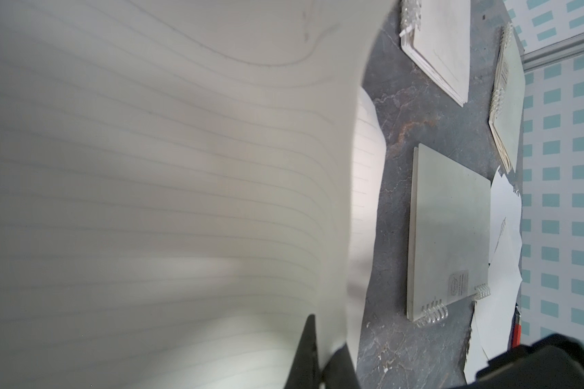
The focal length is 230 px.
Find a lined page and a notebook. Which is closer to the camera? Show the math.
Lined page: at (170, 123), depth ≈ 8.9 cm
Notebook: at (449, 211), depth ≈ 25.7 cm
Depths: 8.9 < 25.7
Closer to the camera: lined page
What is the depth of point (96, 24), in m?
0.074
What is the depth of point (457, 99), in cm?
28.2
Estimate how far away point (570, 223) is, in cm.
52.5
